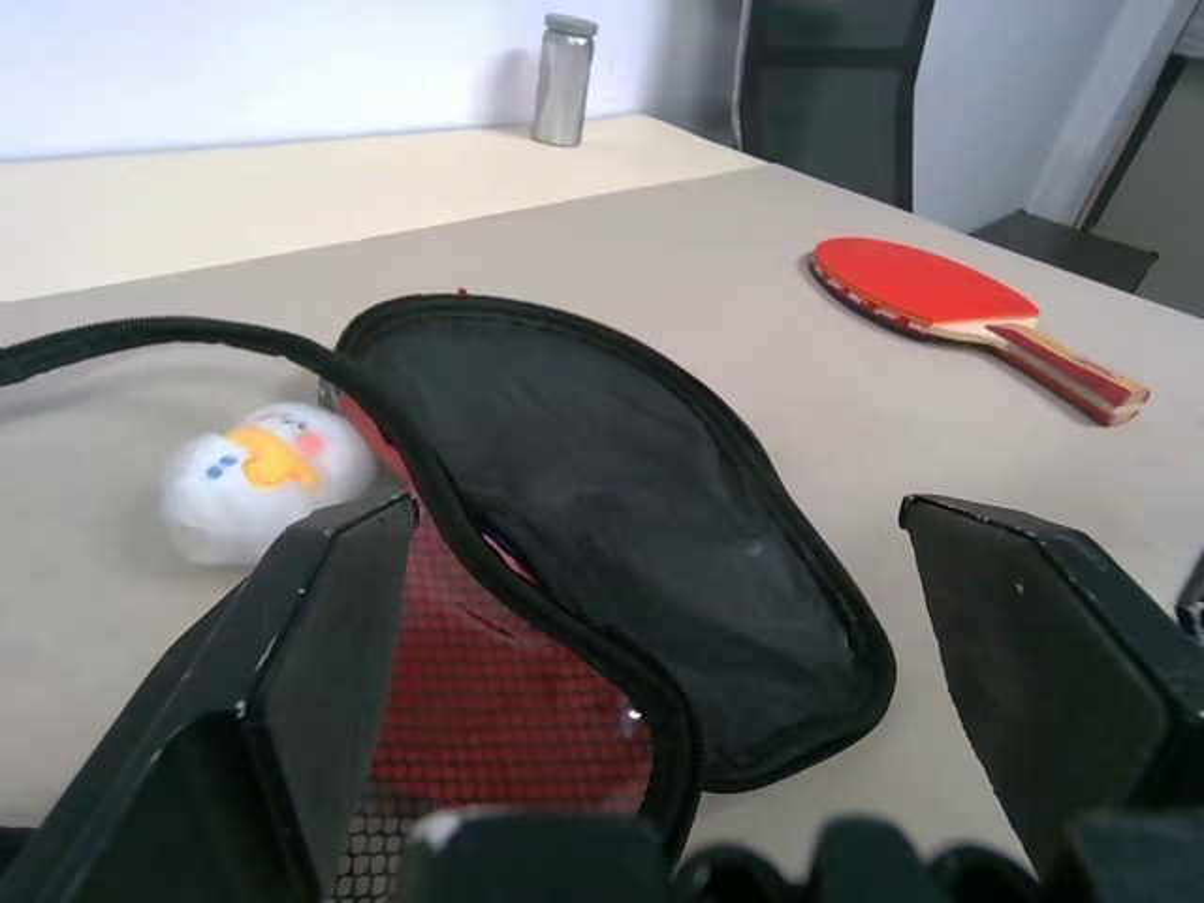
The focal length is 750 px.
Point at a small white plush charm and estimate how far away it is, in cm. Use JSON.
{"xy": [236, 488], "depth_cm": 22.1}
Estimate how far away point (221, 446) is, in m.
0.228
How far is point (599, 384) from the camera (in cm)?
33.4
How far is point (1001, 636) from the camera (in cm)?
8.0
